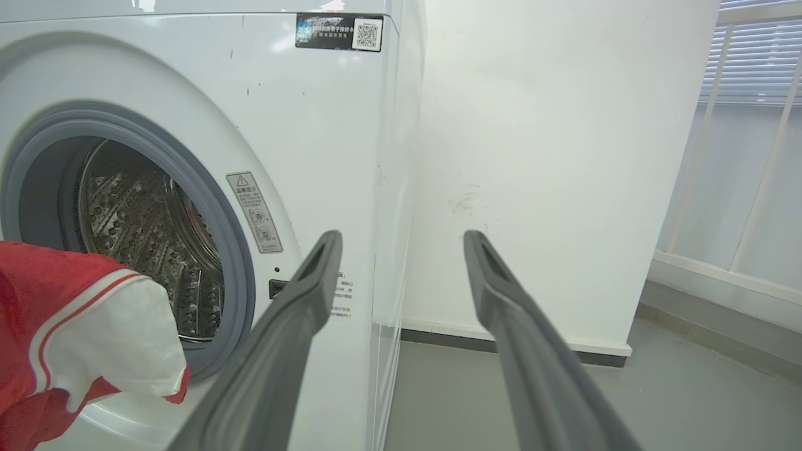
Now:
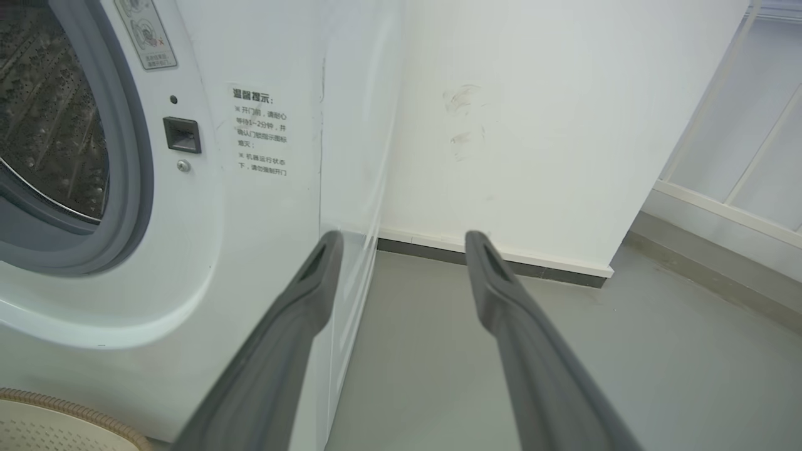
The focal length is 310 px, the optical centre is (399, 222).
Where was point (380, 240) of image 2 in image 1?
[403, 330]
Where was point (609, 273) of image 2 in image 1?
[628, 351]
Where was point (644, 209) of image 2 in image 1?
[653, 279]
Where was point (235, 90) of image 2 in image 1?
hidden
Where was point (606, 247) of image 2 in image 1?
[619, 323]
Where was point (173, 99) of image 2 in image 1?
[276, 269]
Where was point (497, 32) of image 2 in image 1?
[488, 153]
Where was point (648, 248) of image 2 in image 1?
[665, 320]
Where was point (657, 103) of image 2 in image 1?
[635, 195]
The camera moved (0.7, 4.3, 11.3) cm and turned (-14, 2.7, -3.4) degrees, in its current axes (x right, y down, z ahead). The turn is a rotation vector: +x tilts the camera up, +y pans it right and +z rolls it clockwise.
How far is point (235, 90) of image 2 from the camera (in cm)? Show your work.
Match in image 1: hidden, so can't triangulate
Depth by eye ≈ 17.1 cm
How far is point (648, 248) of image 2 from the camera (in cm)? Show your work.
Match in image 1: (665, 320)
Lens distortion: too large to triangulate
Depth by eye ≈ 118.0 cm
